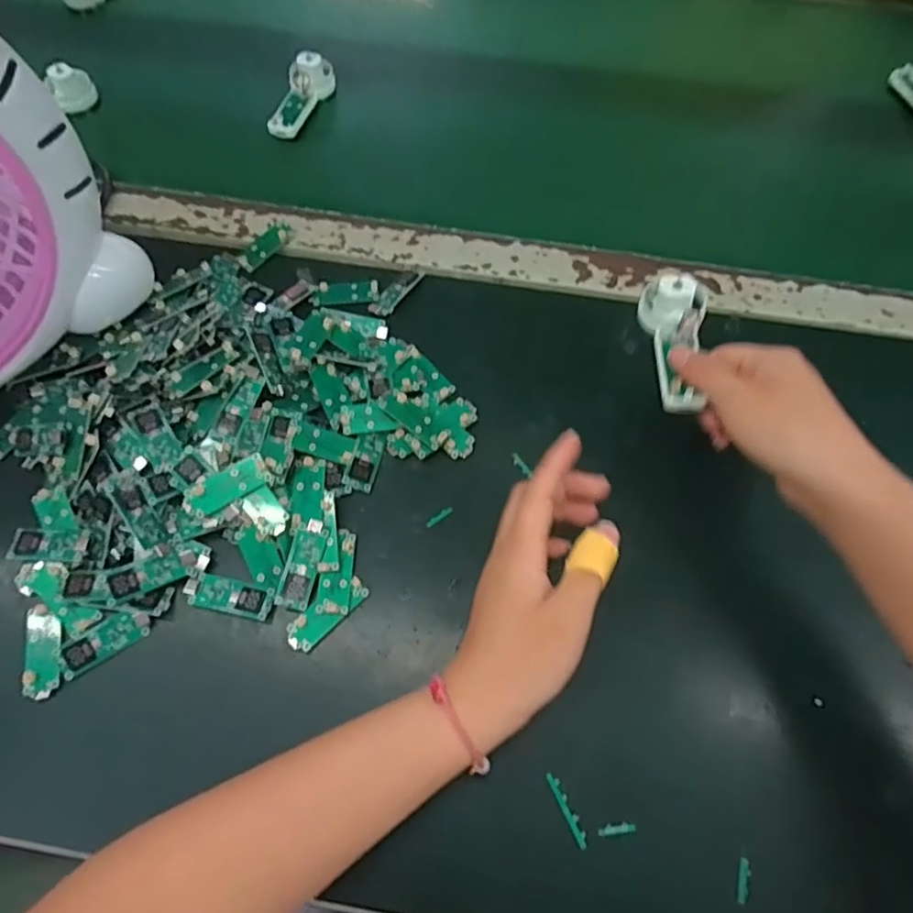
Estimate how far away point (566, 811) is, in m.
0.315
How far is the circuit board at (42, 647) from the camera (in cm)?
34.4
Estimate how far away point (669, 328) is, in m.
0.350
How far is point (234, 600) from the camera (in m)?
0.353
